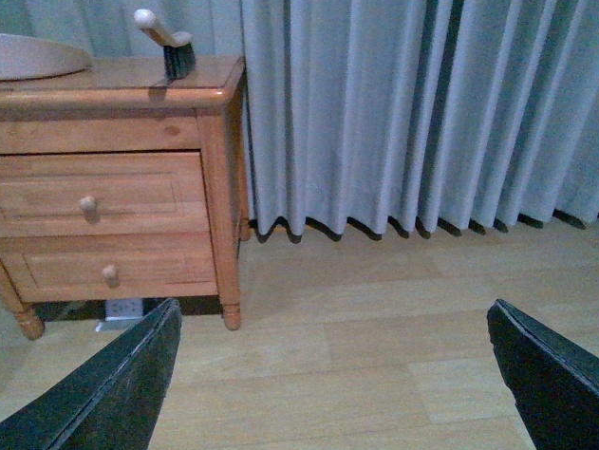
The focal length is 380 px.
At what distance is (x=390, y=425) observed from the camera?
25.81 inches

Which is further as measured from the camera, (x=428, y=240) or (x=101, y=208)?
(x=428, y=240)

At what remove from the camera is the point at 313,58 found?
0.859 meters

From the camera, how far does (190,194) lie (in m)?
0.645

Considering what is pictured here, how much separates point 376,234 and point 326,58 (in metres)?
0.517

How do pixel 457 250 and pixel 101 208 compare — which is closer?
pixel 101 208

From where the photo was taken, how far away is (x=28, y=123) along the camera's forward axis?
1.853 feet

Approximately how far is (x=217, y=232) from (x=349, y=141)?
1.374ft

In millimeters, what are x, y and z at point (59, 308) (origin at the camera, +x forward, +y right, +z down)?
(880, -563, 195)

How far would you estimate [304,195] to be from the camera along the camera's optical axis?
0.982 m

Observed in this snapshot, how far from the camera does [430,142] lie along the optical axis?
949mm

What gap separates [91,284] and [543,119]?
42.15 inches

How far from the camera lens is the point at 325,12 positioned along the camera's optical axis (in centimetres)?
82.4

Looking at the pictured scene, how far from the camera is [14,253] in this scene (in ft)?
2.227

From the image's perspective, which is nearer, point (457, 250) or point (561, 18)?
point (561, 18)

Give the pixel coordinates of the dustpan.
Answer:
[36, 57]

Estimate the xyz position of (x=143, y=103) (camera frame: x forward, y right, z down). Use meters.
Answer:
(0.543, -0.223, -0.174)

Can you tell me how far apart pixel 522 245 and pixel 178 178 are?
0.998 meters
